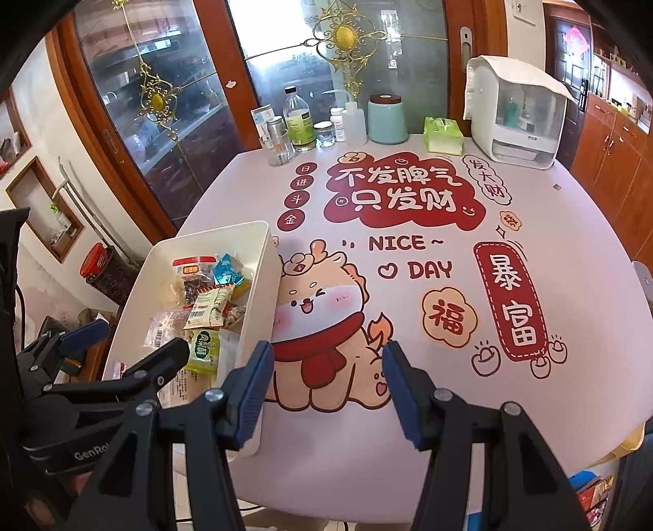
Is the point at (186, 358) nearer than 3 inches to the camera or not? -> No
Now find how far the point at (299, 418) is from the bin located at (253, 286). (Unit: inches) -> 6.5
How far is the point at (299, 418) from me, looking through this camera? (Unit: inches) -> 10.3
What's the distance from my viewpoint to the bin located at (253, 286)? (Unit: inches) -> 10.9
Need depth of the point at (318, 84) from the camera. (Unit: inches) -> 22.3
Does the camera see the point at (479, 299) at a greater distance than the point at (378, 457)? -> Yes
